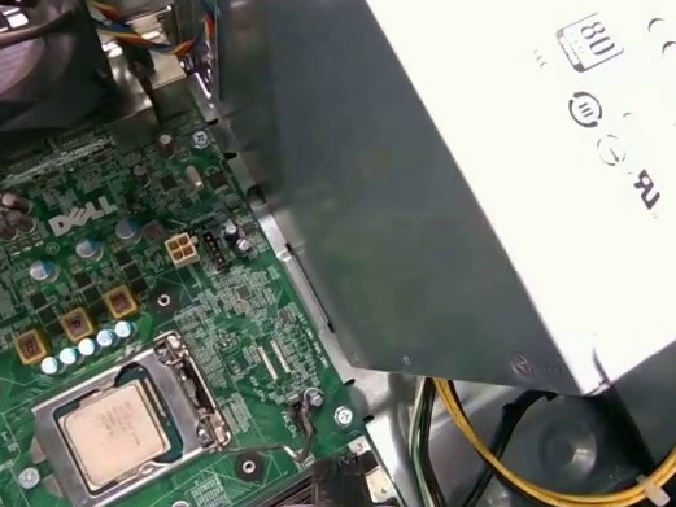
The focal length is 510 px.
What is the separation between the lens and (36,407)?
18.3 cm

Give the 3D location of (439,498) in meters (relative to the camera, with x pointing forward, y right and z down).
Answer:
(0.210, 0.042, 0.102)

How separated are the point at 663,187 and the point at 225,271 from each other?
0.16 m

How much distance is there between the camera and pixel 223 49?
17.8cm

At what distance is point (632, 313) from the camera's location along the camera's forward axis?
0.09 m

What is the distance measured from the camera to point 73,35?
135 millimetres

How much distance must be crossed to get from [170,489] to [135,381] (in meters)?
0.04

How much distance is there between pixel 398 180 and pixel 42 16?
11.9 cm

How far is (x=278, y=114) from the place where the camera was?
15.8 cm

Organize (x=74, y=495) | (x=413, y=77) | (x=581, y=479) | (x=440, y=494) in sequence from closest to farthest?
(x=413, y=77) → (x=74, y=495) → (x=440, y=494) → (x=581, y=479)

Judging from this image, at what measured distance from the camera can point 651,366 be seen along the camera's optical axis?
208mm

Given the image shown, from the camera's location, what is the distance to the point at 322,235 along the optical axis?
0.18 metres

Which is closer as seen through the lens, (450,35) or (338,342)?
(450,35)

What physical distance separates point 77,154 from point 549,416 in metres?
0.24

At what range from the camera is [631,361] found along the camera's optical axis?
8.4 centimetres

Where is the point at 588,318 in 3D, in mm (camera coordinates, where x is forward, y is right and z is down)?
(84, 40, 10)

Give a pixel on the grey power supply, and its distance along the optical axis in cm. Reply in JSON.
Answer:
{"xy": [440, 195], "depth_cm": 9.4}

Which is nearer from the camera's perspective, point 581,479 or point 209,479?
point 209,479
